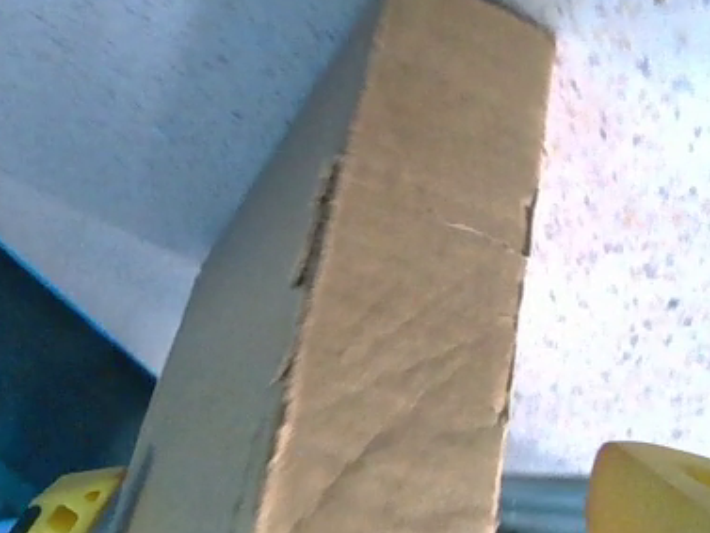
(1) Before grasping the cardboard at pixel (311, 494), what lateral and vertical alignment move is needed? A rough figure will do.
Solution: right 0.01 m, then down 0.03 m
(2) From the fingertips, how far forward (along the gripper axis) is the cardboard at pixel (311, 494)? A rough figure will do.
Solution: 0.03 m
